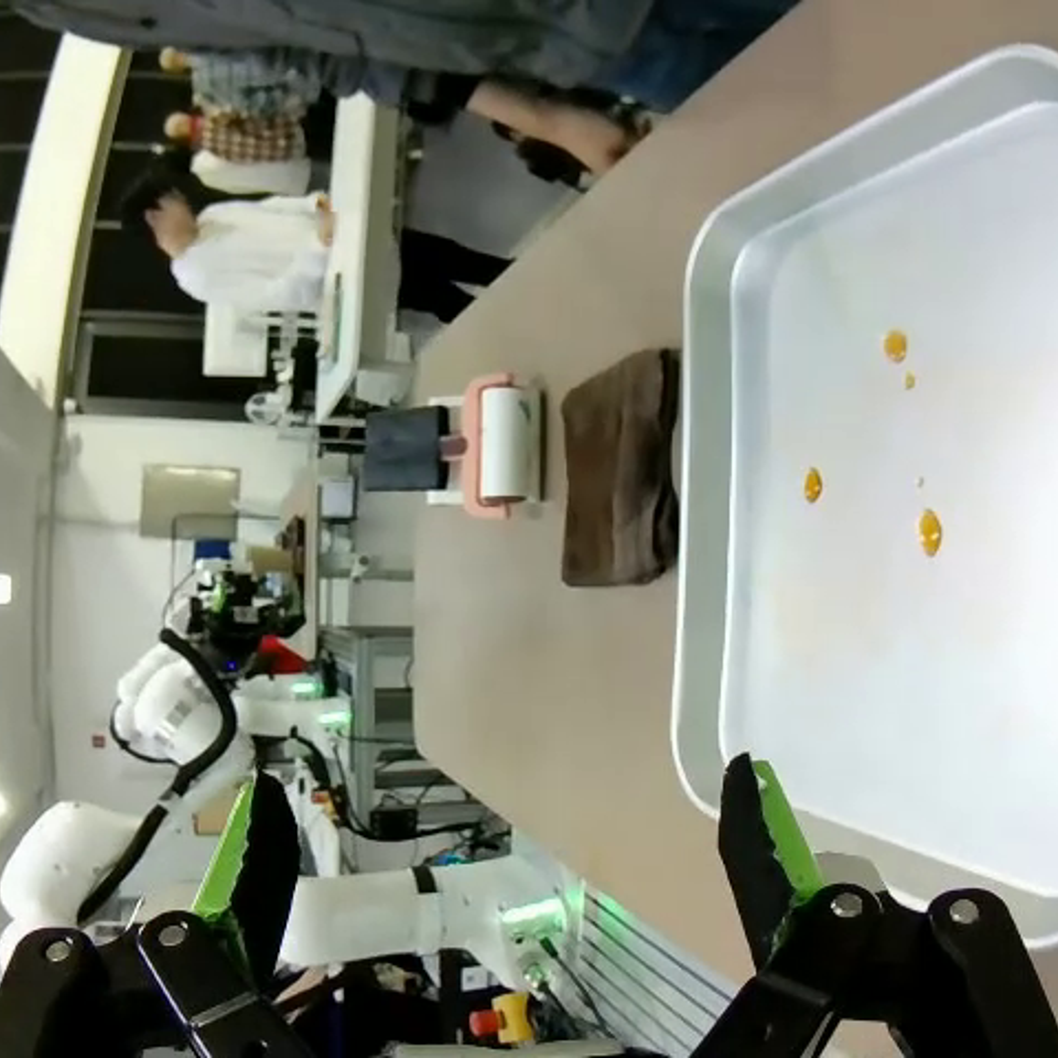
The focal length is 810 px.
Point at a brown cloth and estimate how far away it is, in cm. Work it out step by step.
Pixel: (618, 417)
Edges: (621, 362), (621, 585)
Size in the image = 585 - 362 = 223 px
Physical size ≈ 16.6 cm
Distance from the camera = focal length * physical size / size in the image = 810 * 16.6 / 223 = 60.3 cm
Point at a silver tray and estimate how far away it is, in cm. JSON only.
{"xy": [946, 706], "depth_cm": 30.7}
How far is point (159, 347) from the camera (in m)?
6.006
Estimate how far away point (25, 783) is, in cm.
451.7
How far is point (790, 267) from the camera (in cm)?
41.6
